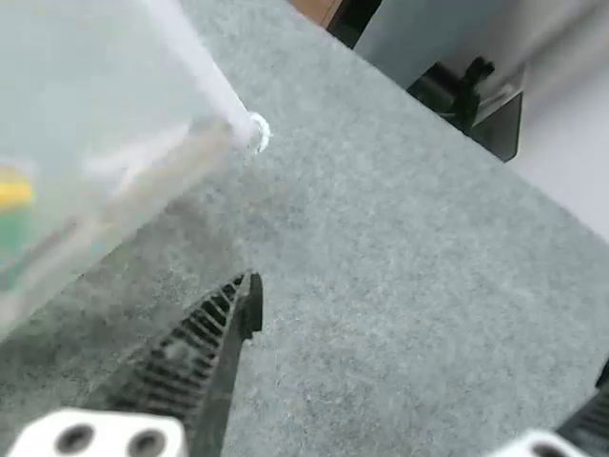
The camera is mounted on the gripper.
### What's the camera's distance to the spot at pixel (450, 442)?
11.6 inches

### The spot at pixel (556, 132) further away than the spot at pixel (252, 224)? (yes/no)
Yes

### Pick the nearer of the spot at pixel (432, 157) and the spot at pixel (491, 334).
The spot at pixel (491, 334)

